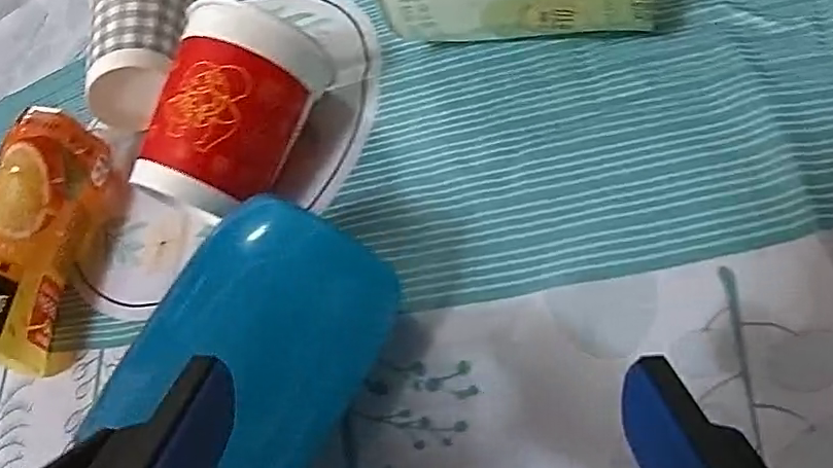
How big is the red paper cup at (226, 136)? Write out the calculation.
Actual size: about 7.6 cm
Edges: (200, 208), (272, 14)
Apparent size = sqrt((272 - 200)^2 + (208 - 14)^2) = 207 px
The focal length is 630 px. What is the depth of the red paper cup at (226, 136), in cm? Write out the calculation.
Depth = focal length * actual size / apparent size = 630 * 7.6 / 207 = 23.1 cm
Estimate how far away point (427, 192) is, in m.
0.232
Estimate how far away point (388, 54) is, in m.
0.279
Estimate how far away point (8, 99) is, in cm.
43.0
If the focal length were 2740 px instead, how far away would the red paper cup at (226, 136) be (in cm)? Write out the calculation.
Depth = focal length * actual size / apparent size = 2740 * 7.6 / 207 = 100.6 cm
